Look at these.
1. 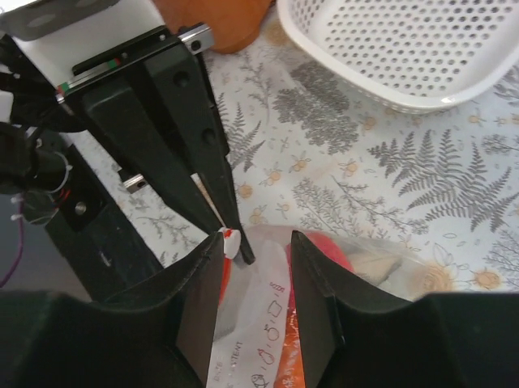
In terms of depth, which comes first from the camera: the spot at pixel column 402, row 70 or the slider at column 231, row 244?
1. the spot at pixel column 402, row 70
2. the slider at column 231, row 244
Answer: 2
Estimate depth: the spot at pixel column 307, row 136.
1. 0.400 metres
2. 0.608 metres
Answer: 1
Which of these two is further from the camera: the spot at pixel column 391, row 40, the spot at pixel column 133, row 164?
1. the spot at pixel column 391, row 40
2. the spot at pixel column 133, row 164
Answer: 1
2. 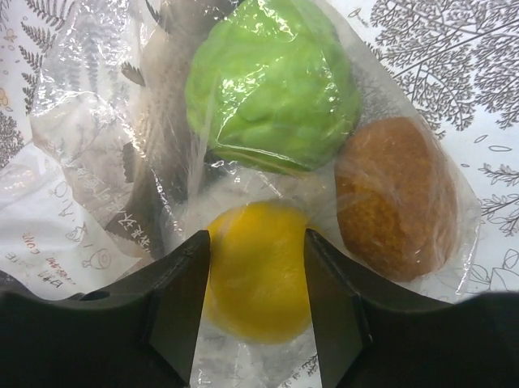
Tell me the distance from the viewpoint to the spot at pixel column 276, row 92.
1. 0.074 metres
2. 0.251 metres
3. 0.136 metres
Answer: 3
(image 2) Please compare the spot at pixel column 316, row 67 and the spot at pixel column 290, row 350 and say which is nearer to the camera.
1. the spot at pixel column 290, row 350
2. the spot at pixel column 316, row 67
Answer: 2
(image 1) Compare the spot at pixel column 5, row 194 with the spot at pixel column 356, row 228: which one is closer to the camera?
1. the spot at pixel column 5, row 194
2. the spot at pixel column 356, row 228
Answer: 2
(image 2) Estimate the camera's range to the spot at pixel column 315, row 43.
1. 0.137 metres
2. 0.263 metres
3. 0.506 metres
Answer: 1
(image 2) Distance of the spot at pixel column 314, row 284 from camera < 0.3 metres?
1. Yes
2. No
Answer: 1
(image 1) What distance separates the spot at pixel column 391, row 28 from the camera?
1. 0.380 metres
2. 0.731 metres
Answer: 1
